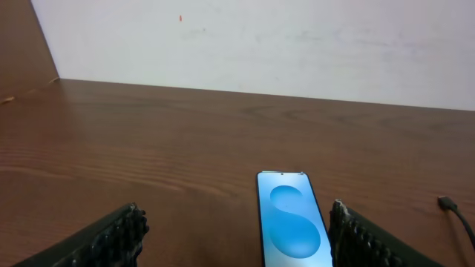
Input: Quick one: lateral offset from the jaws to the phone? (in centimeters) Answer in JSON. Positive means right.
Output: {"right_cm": 6.0}
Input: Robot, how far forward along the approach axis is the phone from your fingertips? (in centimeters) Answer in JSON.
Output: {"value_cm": 11.5}
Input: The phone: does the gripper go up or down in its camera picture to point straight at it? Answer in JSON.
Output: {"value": "down"}
